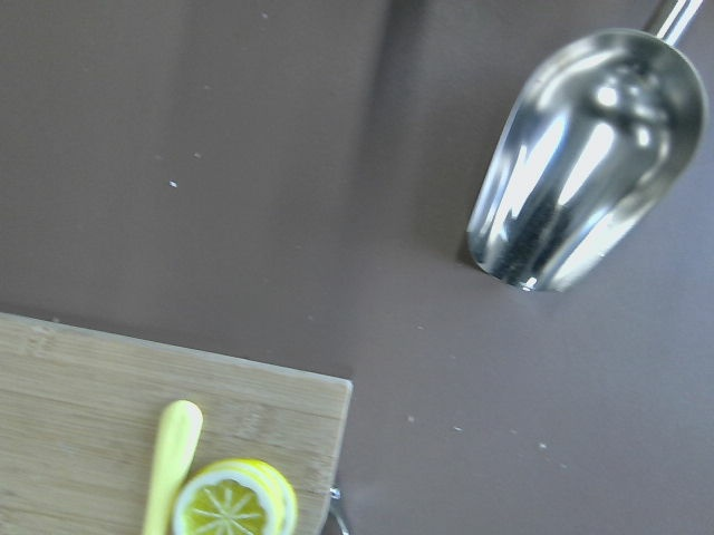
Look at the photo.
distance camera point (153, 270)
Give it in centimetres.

31.9 centimetres.

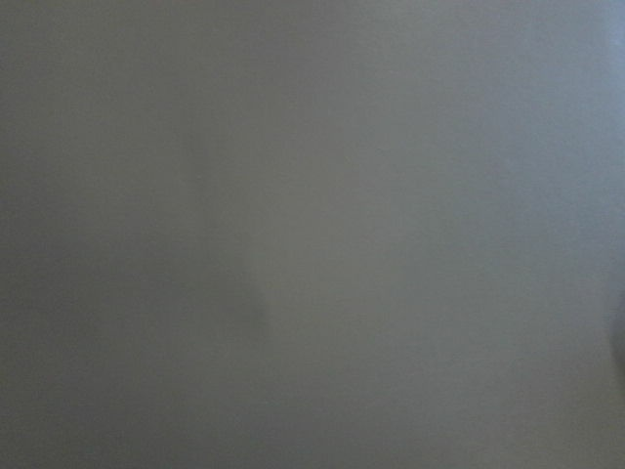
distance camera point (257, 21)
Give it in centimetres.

26.2 centimetres.

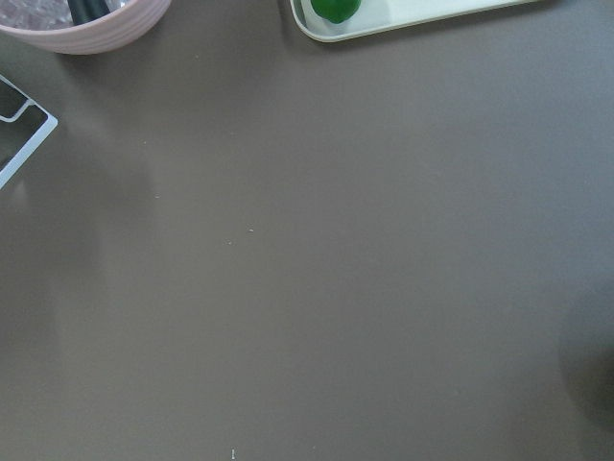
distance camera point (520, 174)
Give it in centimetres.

42.2 centimetres.

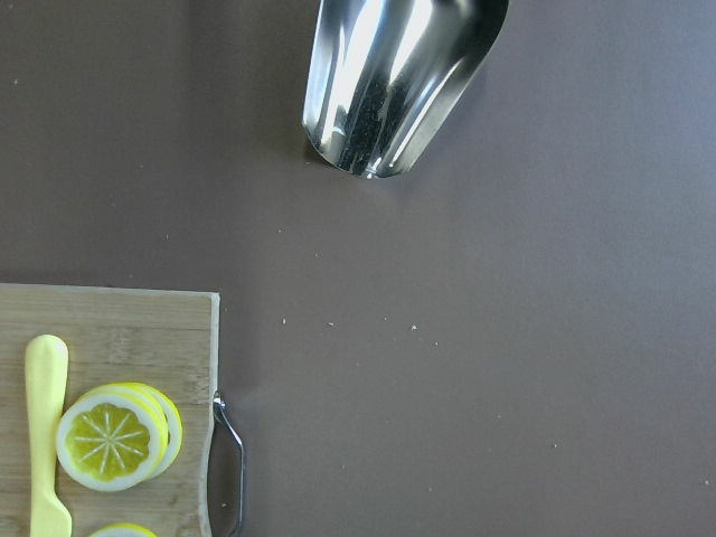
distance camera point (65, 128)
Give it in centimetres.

30.5 centimetres.

